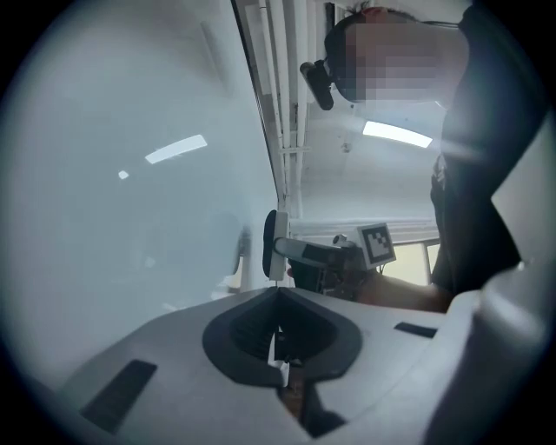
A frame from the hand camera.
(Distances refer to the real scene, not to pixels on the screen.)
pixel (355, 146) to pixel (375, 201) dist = 1.27 m.
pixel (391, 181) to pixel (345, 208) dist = 1.47 m.
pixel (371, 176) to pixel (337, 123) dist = 1.56 m.
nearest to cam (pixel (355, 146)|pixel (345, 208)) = Pixel (355, 146).
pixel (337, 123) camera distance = 1.67 m.
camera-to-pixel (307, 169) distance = 2.64 m.
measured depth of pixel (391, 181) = 2.45 m.
